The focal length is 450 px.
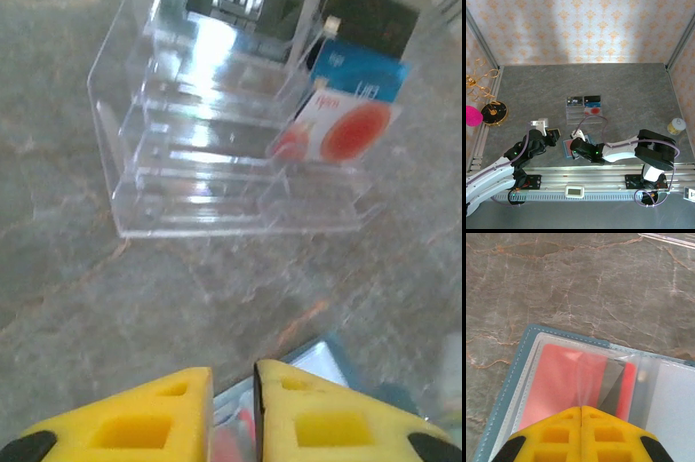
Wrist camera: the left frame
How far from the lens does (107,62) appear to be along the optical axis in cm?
27.6

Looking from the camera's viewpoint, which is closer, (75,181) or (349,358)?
(75,181)

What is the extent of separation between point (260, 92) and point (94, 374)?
0.173 metres

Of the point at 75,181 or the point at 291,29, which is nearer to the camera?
the point at 75,181

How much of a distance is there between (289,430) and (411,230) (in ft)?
1.171

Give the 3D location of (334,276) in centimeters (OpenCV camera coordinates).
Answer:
(7.0, 3.1, 30.8)

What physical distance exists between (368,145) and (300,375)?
26.9 cm

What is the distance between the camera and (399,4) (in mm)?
281

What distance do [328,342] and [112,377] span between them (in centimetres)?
13.8

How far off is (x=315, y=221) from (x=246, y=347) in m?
0.116

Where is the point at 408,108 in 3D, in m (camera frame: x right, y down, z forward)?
(0.201, -0.139, 0.505)

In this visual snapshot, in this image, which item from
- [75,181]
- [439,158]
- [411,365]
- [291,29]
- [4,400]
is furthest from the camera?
[439,158]

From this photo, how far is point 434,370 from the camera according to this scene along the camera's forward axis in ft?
1.063

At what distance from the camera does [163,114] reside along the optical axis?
228 millimetres

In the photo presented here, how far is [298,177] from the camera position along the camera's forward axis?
0.323 metres

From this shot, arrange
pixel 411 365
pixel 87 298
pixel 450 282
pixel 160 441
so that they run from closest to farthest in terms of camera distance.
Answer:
pixel 160 441 < pixel 87 298 < pixel 411 365 < pixel 450 282

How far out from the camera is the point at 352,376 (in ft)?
0.906

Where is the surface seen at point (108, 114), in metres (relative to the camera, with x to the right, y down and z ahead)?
(-0.070, -0.067, 0.253)

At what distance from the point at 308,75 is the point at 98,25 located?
0.141m

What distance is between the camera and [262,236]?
0.287 m

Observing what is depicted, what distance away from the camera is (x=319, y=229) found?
0.320 meters

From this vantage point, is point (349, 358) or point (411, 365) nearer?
point (349, 358)

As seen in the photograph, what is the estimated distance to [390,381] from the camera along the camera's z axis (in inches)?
11.54
